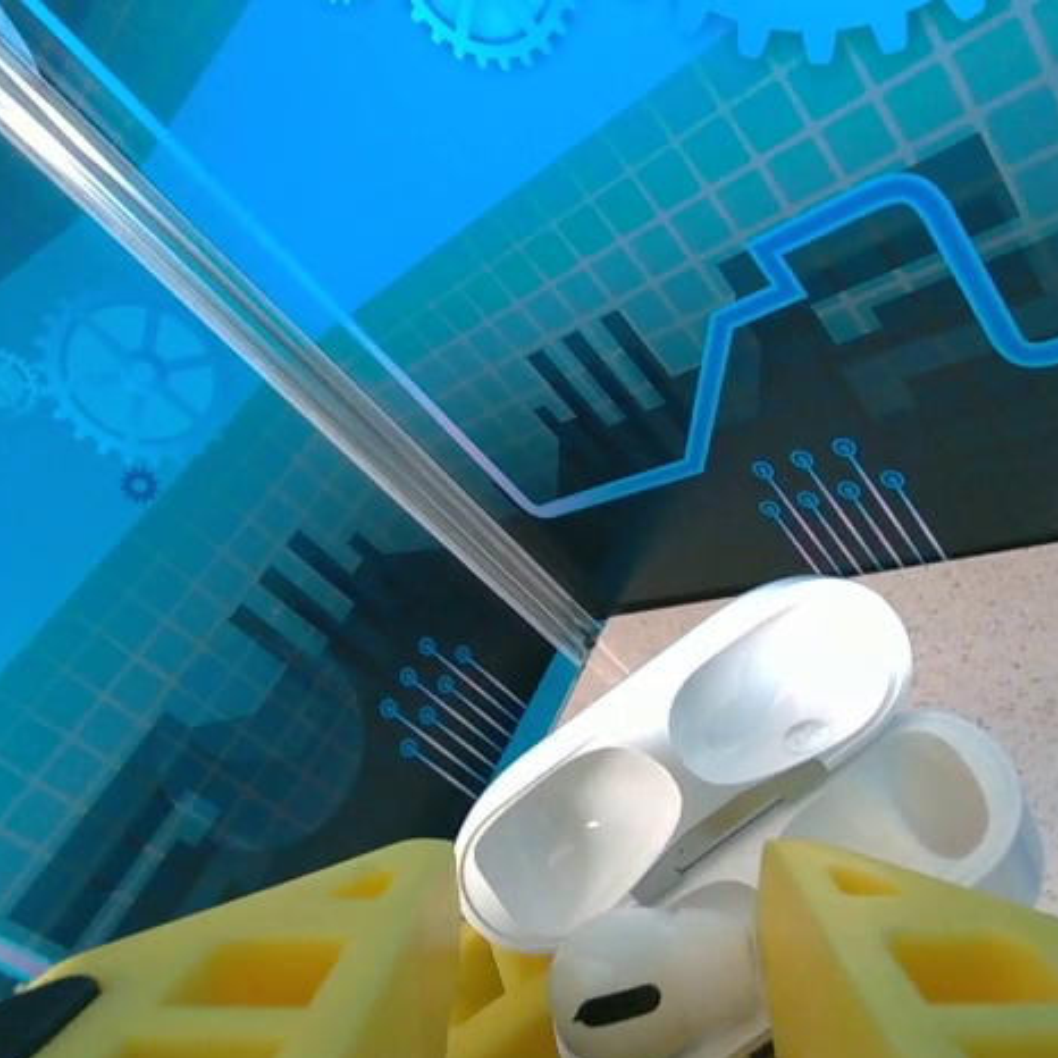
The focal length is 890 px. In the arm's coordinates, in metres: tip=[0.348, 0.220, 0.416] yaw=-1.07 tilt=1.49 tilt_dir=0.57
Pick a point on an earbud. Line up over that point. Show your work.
Earbud: pixel (645, 981)
Going straight down, the gripper lands at: (666, 930)
Error right in the image: about -0.004 m
Error up in the image: about -0.003 m
Image right, in the arm's axes = (cos(yaw), sin(yaw)) = (cos(-1.07), sin(-1.07)) = (0.480, -0.877)
Image up, in the arm's axes = (-sin(yaw), cos(yaw)) = (0.877, 0.480)
Move = error right * image right + error up * image up = -0.004 * (0.480, -0.877) + (-0.003) * (0.877, 0.480) = (-0.005, 0.002) m
New position = tip + move = (0.348, 0.220) + (-0.005, 0.002) = (0.343, 0.222) m
Length of the move = sqrt((-0.005)^2 + 0.002^2) = 0.005 m
Lined up before moving (within 0.02 m)? 0.005 < 0.02, so yes
